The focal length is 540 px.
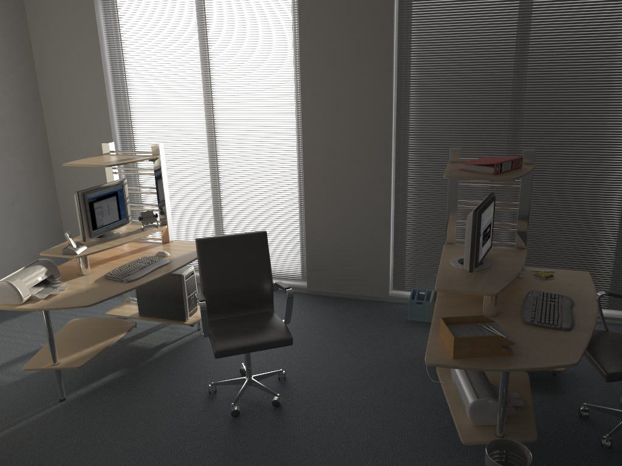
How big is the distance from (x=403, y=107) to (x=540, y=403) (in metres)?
2.52

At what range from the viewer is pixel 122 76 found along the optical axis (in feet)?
17.6

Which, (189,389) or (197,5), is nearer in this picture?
(189,389)

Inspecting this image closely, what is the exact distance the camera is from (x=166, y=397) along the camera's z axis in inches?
144

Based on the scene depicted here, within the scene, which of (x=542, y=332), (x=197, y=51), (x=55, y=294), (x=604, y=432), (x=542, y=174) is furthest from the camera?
(x=197, y=51)

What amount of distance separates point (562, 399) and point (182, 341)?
2848 mm

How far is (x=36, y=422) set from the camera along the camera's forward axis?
11.3ft

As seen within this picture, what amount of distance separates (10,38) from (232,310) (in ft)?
11.9

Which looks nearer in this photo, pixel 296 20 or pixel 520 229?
pixel 520 229

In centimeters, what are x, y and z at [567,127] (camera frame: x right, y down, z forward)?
(202, -83, 424)

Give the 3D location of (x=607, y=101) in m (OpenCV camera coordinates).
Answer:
(2.26, -1.01, 4.11)

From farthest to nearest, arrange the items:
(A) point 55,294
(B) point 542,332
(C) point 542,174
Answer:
(C) point 542,174 > (A) point 55,294 > (B) point 542,332

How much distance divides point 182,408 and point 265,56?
3106mm

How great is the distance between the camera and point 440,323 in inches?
112

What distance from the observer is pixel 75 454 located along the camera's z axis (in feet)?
10.3

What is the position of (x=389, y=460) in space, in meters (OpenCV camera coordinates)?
(0.44, 1.28, 3.02)

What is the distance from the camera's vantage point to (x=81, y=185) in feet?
18.7

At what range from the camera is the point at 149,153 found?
4371 mm

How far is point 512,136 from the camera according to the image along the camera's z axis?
437 cm

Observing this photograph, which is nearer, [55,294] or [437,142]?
[55,294]

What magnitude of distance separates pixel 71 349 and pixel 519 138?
3764 mm

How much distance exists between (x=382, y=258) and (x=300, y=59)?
6.24 feet

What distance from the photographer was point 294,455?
3081mm
